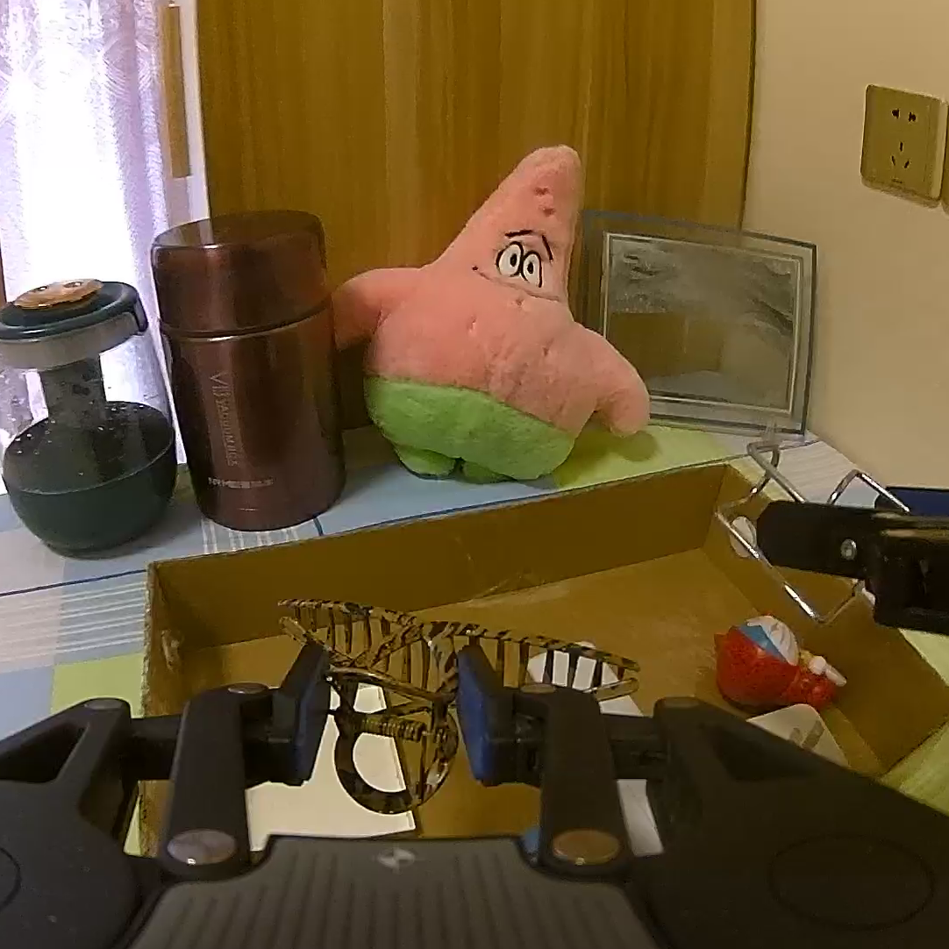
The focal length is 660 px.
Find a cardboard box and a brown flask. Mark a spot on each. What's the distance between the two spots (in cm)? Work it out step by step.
Cardboard box: at (634, 570), depth ≈ 38.4 cm
Brown flask: at (239, 285), depth ≈ 35.5 cm
Offset in the image plane ≈ 28.9 cm
Depth offset = 38.4 - 35.5 = 2.9 cm
Straight-line distance = √(offset in the image plane² + depth offset²) = √(28.9² + 2.9²) = 29.0 cm
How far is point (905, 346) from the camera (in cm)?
41.2
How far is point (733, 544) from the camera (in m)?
0.371
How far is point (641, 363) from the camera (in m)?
0.525
